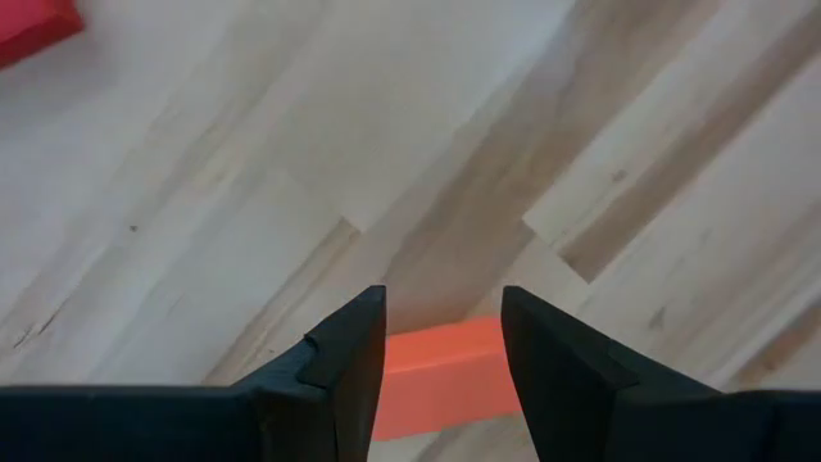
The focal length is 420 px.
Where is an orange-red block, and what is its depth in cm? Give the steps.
Pixel: (443, 377)
Endpoints: (426, 329), (447, 426)
Size in pixels = √((447 - 426)² + (426 - 329)²) = 99 px
Actual size ≈ 3.9 cm
Distance from the camera = focal length · actual size / size in pixels = 420 · 3.9 / 99 = 16.5 cm
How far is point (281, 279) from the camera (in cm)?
17.4
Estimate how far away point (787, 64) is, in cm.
16.6
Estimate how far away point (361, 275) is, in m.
0.176
